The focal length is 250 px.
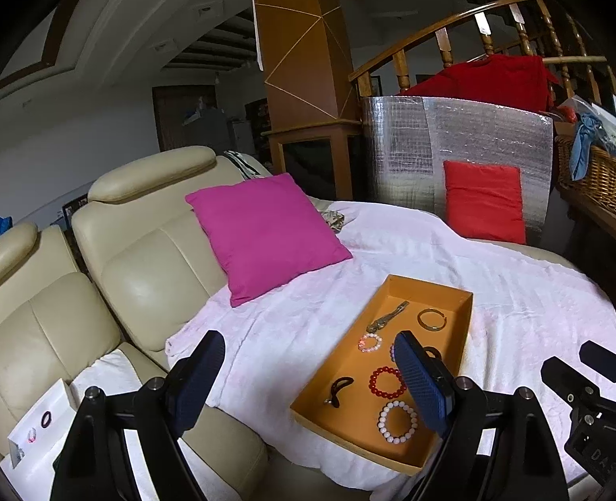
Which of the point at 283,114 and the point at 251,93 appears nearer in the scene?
the point at 283,114

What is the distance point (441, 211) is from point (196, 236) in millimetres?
1147

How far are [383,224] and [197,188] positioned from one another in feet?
2.27

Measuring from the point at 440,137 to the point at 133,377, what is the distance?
1467 millimetres

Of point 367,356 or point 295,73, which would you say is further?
point 295,73

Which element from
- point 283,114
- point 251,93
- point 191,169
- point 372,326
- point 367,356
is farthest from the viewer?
point 251,93

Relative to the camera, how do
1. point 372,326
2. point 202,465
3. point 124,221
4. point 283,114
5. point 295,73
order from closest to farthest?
point 202,465 → point 372,326 → point 124,221 → point 295,73 → point 283,114

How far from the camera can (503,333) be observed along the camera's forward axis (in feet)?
1.18

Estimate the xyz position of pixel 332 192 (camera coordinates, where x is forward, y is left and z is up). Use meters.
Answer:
(1.189, -0.122, 0.290)

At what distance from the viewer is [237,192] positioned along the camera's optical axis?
0.70 metres

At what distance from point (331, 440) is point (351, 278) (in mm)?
435

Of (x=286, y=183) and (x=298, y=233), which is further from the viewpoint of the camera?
(x=286, y=183)

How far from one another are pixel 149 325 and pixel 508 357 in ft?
2.70

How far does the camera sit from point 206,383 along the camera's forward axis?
0.284 feet

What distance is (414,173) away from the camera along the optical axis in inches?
44.61

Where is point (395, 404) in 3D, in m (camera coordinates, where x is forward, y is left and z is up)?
(0.301, -0.135, -0.231)

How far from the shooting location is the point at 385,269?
0.66 metres

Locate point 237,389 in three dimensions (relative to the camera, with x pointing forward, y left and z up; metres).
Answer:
(0.402, 0.137, -0.264)

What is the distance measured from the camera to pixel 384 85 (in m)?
3.54

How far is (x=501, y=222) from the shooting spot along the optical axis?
798mm

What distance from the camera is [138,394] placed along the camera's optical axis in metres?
0.06

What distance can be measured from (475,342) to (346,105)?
1.14 meters

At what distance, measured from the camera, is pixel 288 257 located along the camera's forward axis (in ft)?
2.18
